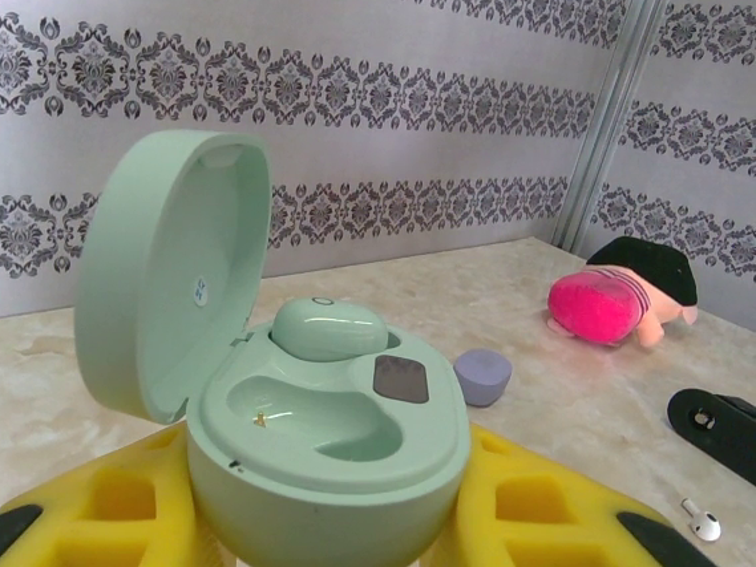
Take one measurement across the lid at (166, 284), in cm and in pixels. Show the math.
True size ~ 3.9 cm
Edge pixels: (136, 415), (202, 132)
Size in pixels = sqrt((202 - 136)**2 + (415 - 132)**2) = 291 px
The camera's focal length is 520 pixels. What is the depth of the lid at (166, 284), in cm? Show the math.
Depth = focal length * true size / size in pixels = 520 * 3.9 / 291 = 7.0 cm
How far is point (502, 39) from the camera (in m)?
0.650
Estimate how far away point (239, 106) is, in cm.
48.8
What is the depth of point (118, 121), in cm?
43.2
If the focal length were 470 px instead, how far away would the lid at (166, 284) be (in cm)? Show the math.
Depth = focal length * true size / size in pixels = 470 * 3.9 / 291 = 6.3 cm
